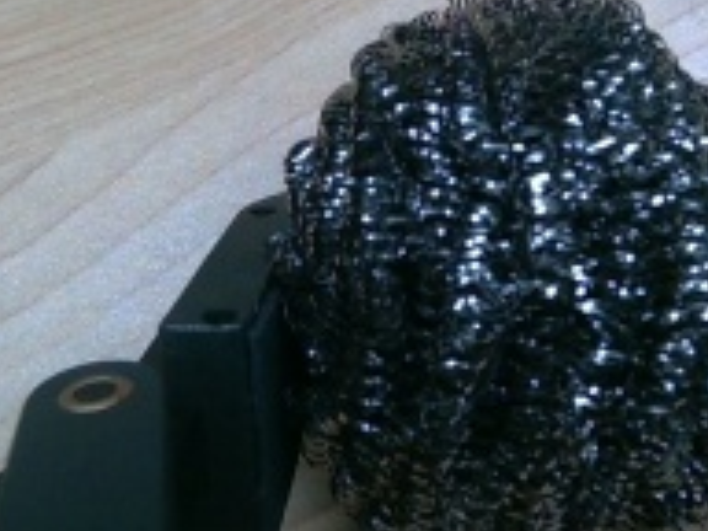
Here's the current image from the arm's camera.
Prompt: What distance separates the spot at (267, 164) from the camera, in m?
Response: about 0.126 metres

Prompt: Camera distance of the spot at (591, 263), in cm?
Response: about 6.8 centimetres

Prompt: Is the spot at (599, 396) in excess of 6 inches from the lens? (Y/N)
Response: N

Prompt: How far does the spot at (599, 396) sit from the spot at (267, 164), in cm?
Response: about 7.2 centimetres

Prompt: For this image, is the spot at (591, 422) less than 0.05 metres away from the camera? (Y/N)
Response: N

